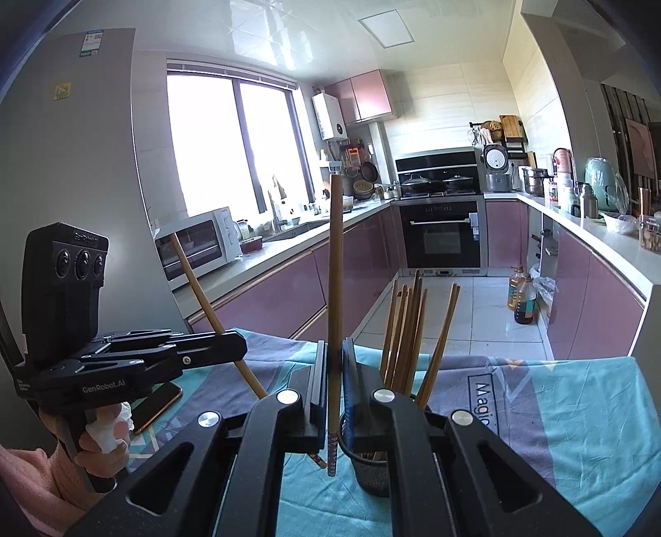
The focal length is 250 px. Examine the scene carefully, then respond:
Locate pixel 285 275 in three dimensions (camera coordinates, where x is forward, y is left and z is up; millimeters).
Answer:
(1089, 201, 47)

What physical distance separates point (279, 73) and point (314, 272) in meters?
1.97

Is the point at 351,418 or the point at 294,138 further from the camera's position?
the point at 294,138

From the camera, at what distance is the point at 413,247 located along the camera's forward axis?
2410 mm

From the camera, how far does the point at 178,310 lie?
0.58 m

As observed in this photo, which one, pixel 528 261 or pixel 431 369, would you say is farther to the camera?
pixel 528 261

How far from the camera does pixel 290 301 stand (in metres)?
1.11

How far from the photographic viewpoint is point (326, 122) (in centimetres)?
218.6

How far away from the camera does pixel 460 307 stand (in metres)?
1.79

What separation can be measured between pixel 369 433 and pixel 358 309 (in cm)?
170.6

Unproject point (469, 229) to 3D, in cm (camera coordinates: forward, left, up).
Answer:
(206.0, -126.9, 51.9)

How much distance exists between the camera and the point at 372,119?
230.6 cm

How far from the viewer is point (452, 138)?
7.115 feet

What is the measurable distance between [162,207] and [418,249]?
2.19 m

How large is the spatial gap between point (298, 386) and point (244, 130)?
6.875 feet

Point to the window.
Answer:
(223,144)

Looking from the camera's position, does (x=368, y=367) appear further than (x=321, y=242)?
No

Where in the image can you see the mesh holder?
(369, 466)

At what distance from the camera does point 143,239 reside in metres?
0.49
